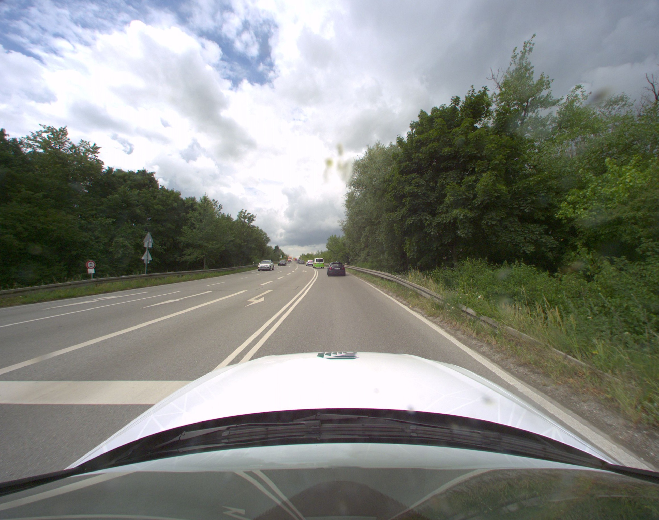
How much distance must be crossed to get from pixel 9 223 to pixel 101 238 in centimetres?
702

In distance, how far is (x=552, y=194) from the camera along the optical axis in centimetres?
1143

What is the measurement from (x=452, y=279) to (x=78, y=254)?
3063cm

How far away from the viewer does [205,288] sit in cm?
1545

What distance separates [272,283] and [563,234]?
16532 mm

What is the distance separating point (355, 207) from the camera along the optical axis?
23.4m

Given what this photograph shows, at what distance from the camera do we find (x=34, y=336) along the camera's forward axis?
17.1ft

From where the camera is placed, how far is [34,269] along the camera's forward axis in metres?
19.1

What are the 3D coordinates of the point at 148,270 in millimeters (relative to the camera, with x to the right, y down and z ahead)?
(-23336, 1475, 30996)

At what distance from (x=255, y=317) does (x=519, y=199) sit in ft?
39.9

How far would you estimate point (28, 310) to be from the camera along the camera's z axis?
8.62 meters

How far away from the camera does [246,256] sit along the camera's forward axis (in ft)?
162

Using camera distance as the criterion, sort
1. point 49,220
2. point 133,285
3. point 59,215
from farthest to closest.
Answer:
point 59,215, point 49,220, point 133,285

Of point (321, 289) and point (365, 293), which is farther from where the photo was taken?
point (321, 289)

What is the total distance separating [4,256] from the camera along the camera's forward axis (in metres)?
17.7

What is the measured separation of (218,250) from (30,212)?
15.1 metres

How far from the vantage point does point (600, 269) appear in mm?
5472

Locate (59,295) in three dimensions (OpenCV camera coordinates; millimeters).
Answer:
(-12378, 1668, 11108)

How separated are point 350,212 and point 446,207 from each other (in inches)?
621

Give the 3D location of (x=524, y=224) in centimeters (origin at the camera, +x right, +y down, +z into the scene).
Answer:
(881, -158, 1139)

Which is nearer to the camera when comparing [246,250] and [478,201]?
[478,201]

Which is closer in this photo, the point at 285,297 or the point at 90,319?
the point at 90,319

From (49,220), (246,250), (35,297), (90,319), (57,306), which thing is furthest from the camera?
(246,250)
